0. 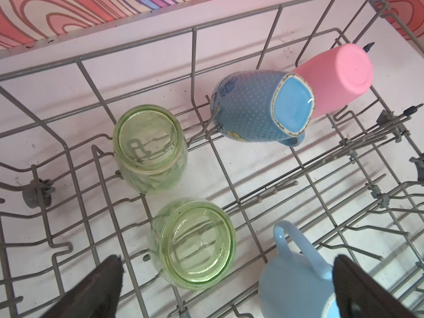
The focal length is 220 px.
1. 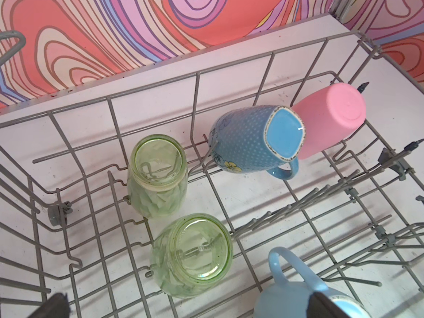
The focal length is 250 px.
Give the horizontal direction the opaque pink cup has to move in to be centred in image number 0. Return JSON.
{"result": "left"}
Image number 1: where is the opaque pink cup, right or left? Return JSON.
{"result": "right"}
